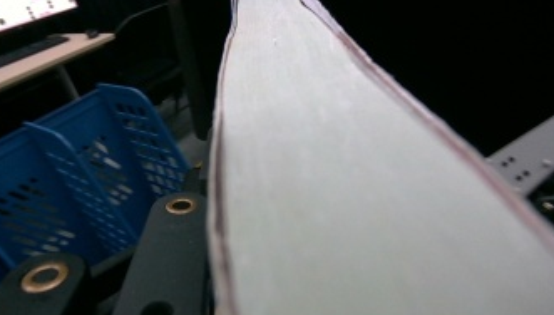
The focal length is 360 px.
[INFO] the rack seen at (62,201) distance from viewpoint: 36.2 cm
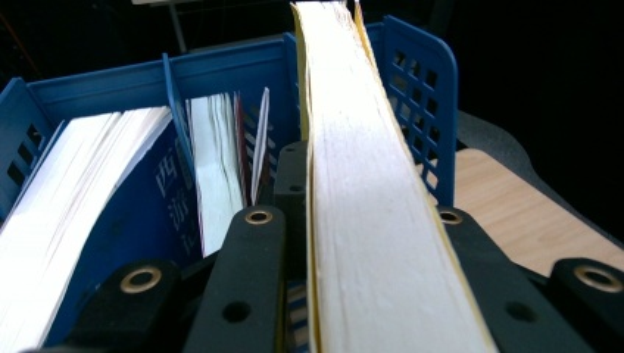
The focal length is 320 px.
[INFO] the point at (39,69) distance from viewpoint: 142.9 cm
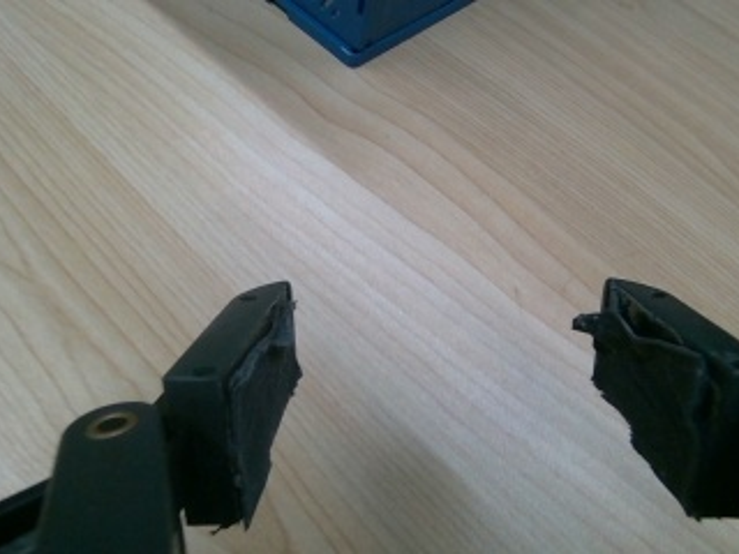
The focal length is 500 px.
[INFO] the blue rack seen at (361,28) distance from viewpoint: 19.2 cm
